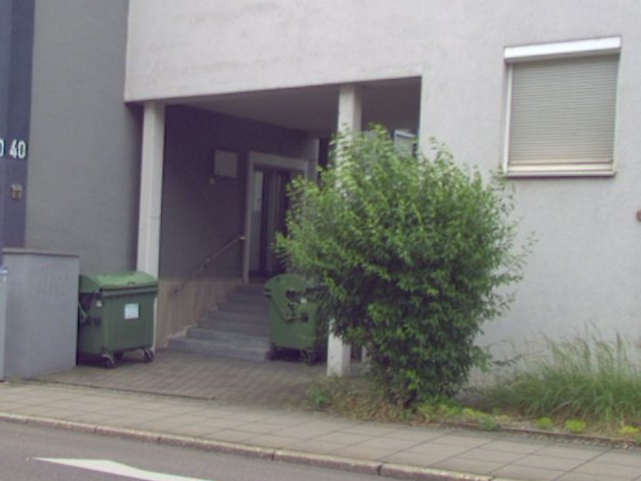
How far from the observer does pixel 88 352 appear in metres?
15.0

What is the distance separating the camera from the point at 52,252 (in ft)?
50.4

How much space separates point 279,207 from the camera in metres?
21.7

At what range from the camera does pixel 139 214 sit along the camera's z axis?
56.2 ft

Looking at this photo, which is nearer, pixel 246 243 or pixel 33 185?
pixel 33 185

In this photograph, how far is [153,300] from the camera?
15.6m

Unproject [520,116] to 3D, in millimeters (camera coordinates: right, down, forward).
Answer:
(2487, -1546, 13298)

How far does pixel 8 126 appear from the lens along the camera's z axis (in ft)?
47.3

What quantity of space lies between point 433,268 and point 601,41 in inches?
151

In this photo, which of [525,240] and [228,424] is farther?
[525,240]

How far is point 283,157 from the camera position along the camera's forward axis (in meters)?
21.0

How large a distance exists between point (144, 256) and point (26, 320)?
2.97 m

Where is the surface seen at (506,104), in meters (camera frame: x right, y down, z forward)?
(2.32, -1.70, 13.32)

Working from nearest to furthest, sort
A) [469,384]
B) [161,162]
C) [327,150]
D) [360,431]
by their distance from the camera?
[360,431], [469,384], [161,162], [327,150]

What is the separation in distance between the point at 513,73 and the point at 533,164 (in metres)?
1.19

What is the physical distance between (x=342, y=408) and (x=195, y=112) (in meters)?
8.63

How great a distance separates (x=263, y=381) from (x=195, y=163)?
5644mm

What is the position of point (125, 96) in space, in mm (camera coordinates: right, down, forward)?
(-3346, -2420, 16701)

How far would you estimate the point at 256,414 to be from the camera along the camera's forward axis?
11196mm

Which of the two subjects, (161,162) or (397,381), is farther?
(161,162)

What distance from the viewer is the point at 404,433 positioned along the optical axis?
10.2 m

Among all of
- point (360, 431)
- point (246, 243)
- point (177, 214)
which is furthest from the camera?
point (246, 243)

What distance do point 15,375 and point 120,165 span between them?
4.27 metres
